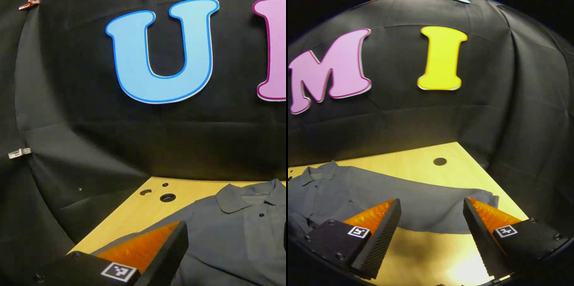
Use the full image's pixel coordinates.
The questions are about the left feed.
Query: Tell me how far it is between the grey long-sleeved polo shirt near (x=250, y=243) and the spot at pixel (x=174, y=47). No need to be exact.
Result: Approx. 22 inches
Query: farther from camera: the grey long-sleeved polo shirt near (x=250, y=243) or the spot at pixel (x=145, y=110)?
Result: The spot at pixel (x=145, y=110)
Query: depth of the spot at pixel (x=190, y=144)
No need to be exact.
Result: Approx. 24 inches
Query: Looking at this photo, what's the depth of the spot at pixel (x=103, y=57)? No need to be exact.
Result: Approx. 24 inches
